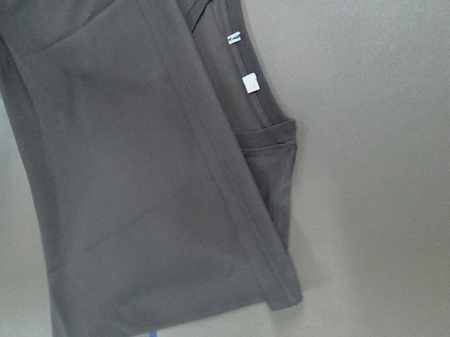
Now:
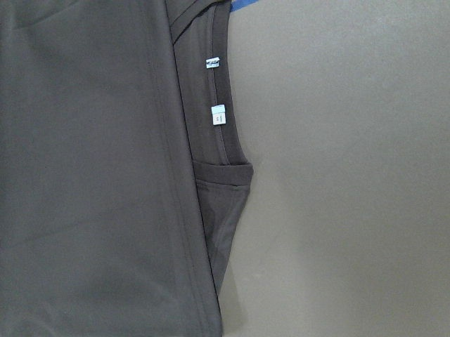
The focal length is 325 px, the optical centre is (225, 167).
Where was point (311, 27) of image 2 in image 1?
out of view
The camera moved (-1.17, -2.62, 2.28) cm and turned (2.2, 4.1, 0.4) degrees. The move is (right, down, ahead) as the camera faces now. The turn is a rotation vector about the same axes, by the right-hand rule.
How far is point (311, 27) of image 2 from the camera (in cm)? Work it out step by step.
Match in image 1: out of view, so can't triangulate
Depth ≈ 28.9 cm
